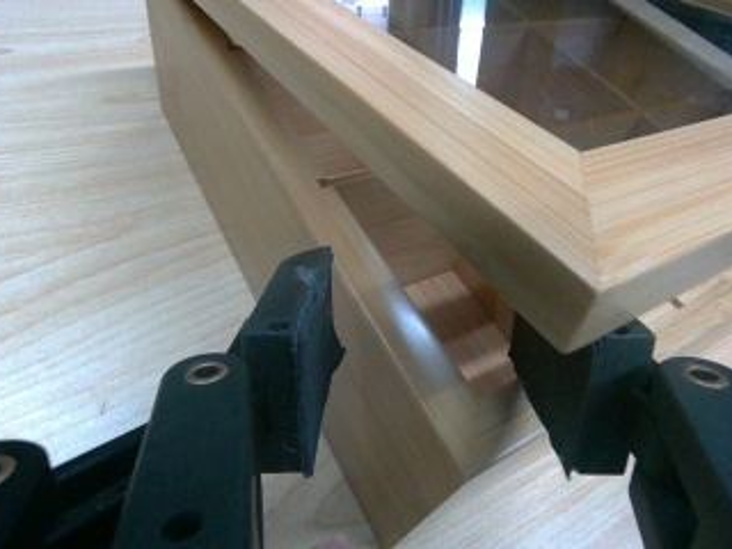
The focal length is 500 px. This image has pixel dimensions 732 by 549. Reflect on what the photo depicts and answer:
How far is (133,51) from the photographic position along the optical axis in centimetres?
28.2

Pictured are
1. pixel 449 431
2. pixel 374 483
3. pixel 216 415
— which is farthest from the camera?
pixel 374 483

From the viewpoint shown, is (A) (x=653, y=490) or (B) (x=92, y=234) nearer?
(A) (x=653, y=490)

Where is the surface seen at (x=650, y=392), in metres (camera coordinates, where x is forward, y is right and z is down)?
(0.068, 0.040, 0.017)

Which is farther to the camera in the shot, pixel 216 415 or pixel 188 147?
pixel 188 147

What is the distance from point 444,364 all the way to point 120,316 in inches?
5.09

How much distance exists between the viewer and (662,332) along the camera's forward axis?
0.121 m

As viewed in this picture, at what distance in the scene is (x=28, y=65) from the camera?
0.258 meters

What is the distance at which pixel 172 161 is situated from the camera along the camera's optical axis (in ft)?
0.764

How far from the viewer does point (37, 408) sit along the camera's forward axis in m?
0.156

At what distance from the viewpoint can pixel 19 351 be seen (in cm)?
16.6

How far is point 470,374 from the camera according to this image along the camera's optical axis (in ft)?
0.599

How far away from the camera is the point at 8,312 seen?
0.569ft

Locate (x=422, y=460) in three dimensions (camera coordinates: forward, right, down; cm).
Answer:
(10.4, 1.2, 3.9)

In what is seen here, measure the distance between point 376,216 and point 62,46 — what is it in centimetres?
23.3

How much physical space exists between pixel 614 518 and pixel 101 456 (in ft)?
0.539

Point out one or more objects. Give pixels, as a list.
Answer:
- glass-paned lid [534,195]
